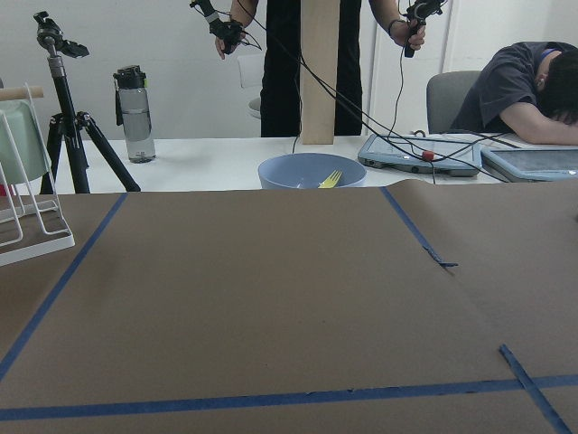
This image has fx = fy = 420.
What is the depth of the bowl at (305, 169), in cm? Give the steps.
Physical size ≈ 19.5 cm
Edges: (257, 170), (365, 170)
Size in pixels = 365 − 257 = 108 px
Distance from the camera = focal length × physical size ÷ size in pixels = 420 × 19.5 ÷ 108 = 75.8 cm
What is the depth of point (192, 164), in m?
1.07
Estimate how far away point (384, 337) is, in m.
0.36
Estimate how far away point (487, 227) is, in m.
0.55
